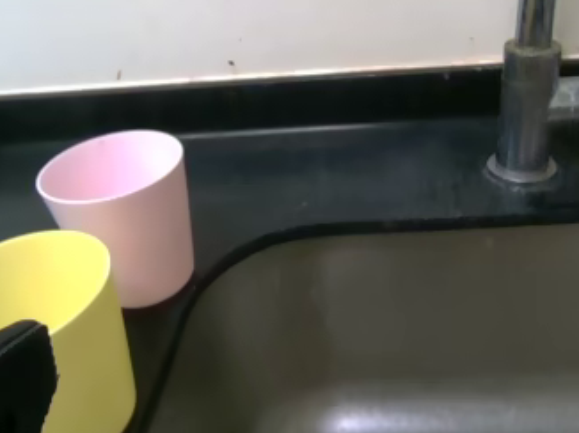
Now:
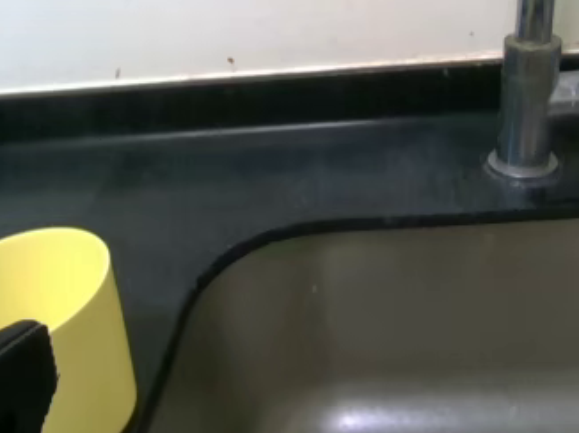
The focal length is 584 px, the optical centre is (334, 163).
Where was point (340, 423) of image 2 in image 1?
[338, 425]
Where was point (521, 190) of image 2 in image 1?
[520, 195]
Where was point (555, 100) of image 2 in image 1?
[554, 105]
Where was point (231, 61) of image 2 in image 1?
[232, 64]
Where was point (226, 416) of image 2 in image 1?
[225, 418]
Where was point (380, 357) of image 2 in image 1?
[379, 360]
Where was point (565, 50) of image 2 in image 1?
[565, 56]
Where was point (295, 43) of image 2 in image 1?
[296, 47]
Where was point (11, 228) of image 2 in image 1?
[12, 230]
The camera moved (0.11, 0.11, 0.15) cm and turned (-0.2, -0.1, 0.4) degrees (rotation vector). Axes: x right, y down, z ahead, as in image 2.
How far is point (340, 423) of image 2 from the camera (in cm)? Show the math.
In image 1: (338, 425)
Lens distortion: small
With the camera's turn undone = (338, 425) rotated by (0.2, 0.1, -0.4) degrees = (341, 423)
Shift in x = 341 - 340 = 1 px, too small to triangulate
Depth by eye: about 44.7 cm
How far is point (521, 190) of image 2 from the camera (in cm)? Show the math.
In image 1: (520, 195)
Lens distortion: small
With the camera's turn undone = (520, 195) rotated by (0.2, 0.1, -0.4) degrees = (521, 192)
Shift in y = 192 - 190 = 2 px, too small to triangulate
Depth by eye: about 40.2 cm
